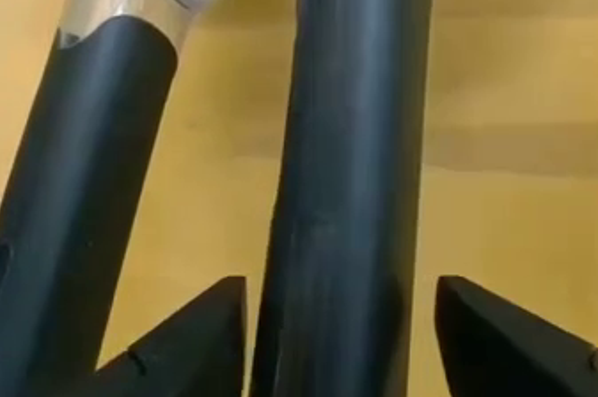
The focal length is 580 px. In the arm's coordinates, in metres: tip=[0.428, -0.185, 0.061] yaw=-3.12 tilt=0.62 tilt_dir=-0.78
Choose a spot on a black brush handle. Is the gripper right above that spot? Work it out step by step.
Black brush handle: pixel (341, 146)
Spot straight below the gripper: (352, 296)
Error right in the picture ≈ -0.001 m
Error up in the picture ≈ 0.029 m
Picture right, in the arm's axes = (cos(yaw), sin(yaw)) = (cos(-3.12), sin(-3.12)) = (-1.000, -0.022)
Picture up, in the arm's axes = (-sin(yaw), cos(yaw)) = (0.022, -1.000)
Move = error right × picture right + error up × picture up = -0.001 × (-1.000, -0.022) + 0.029 × (0.022, -1.000) = (0.002, -0.029) m
Goal = tip + move = (0.428, -0.185) + (0.002, -0.029) = (0.430, -0.214) m
Distance to move = √(0.002² + (-0.029)²) = 0.029 m
Lined up (within 0.02 m)? 0.029 ≥ 0.02, so no
